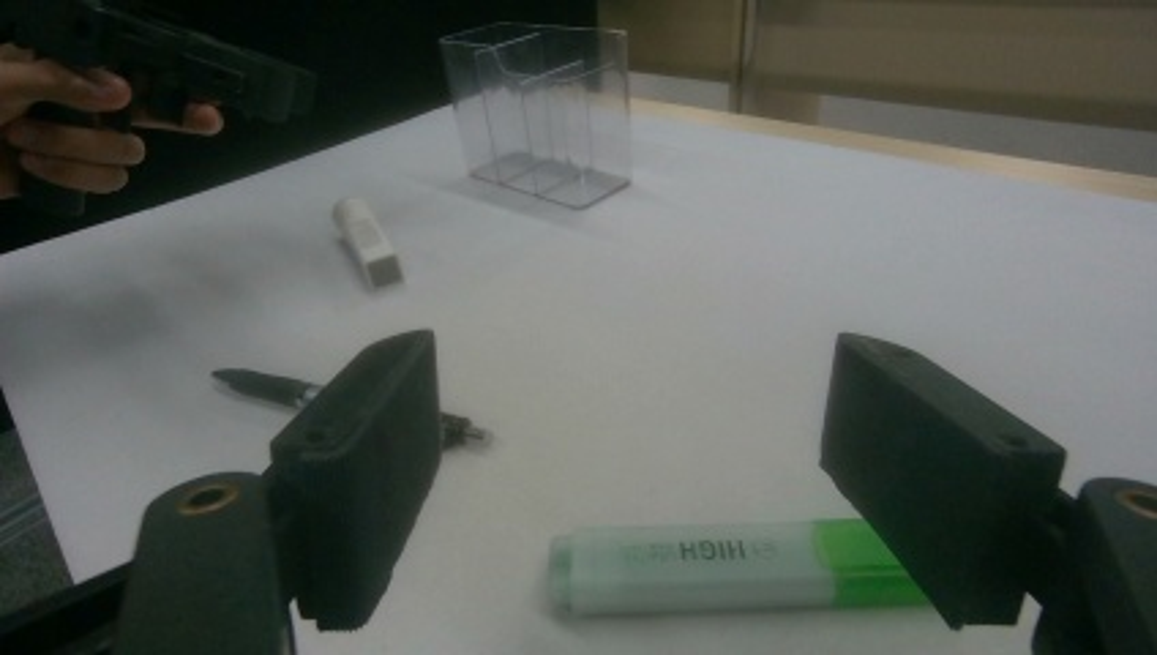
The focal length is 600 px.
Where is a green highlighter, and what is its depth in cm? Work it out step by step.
Pixel: (724, 566)
Opposite edges: (734, 525), (737, 609)
Span in pixels = sqrt((737 - 734)**2 + (609 - 525)**2) = 84 px
Actual span ~ 2.3 cm
Depth = focal length * actual span / span in pixels = 600 * 2.3 / 84 = 16.4 cm
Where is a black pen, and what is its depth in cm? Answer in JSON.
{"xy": [274, 386], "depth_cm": 26.8}
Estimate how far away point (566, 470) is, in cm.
22.3
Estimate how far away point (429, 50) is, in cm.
86.2
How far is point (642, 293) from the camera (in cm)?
31.6
